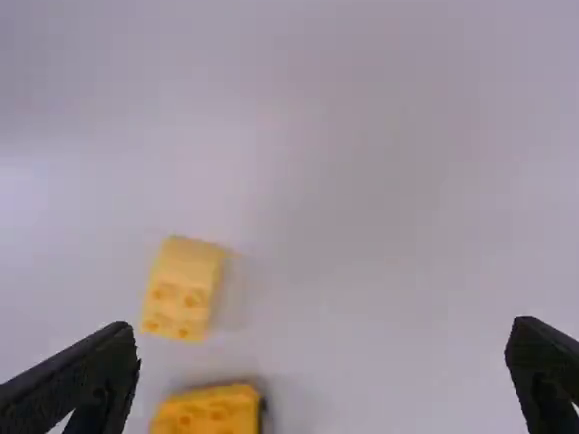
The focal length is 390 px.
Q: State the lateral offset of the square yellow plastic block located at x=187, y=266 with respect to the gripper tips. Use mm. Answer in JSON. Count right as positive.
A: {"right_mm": -66}
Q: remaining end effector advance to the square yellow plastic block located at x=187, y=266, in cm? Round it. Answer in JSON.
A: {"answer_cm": 9}
